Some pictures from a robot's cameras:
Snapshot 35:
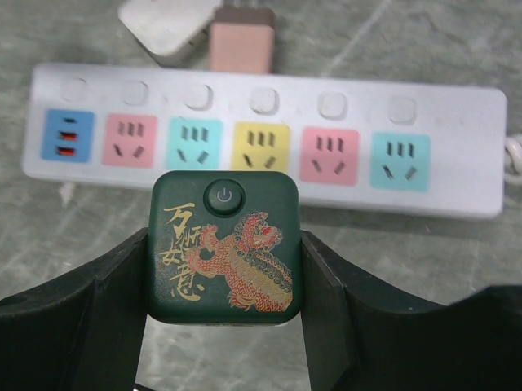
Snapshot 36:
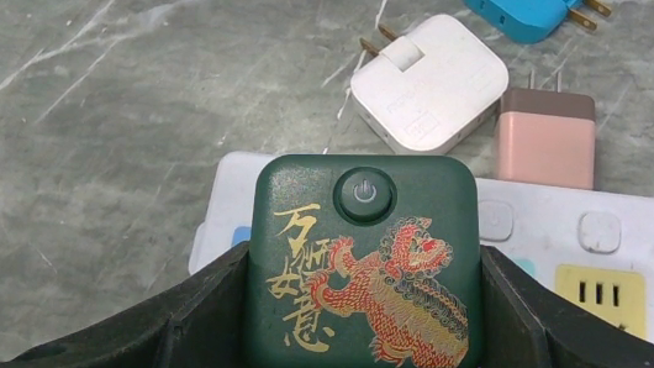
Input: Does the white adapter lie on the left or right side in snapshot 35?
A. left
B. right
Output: A.
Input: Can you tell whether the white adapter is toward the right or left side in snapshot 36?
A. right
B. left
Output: A.
